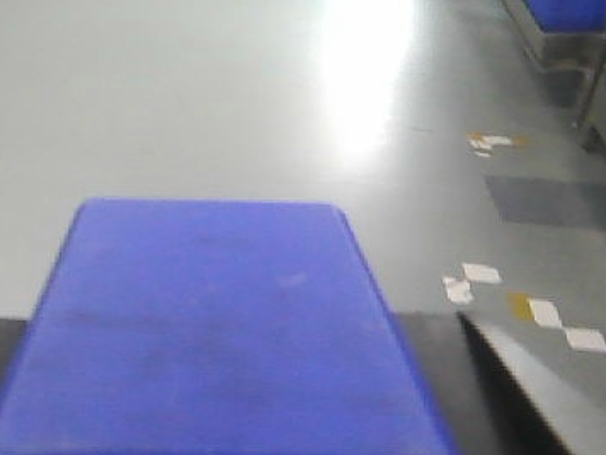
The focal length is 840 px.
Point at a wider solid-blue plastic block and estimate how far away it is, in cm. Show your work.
Position in the image: (217, 409)
Edge pixels: (2, 389), (426, 389)
Size in the image = 426 - 2 = 424 px
Real size ~ 3.9 cm
Distance from the camera = focal length * real size / size in the image = 840 * 3.9 / 424 = 7.7 cm
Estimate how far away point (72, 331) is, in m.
0.087
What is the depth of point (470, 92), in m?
2.260
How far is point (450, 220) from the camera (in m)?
1.768
